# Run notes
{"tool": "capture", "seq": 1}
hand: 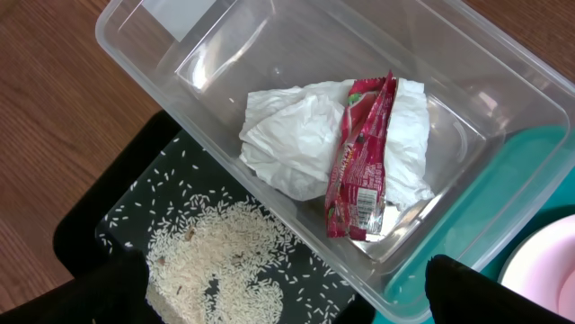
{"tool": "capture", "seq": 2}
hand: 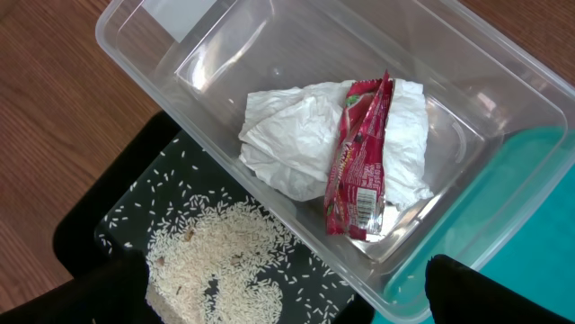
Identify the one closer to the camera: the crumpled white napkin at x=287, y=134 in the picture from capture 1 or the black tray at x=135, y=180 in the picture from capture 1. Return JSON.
{"result": "crumpled white napkin"}
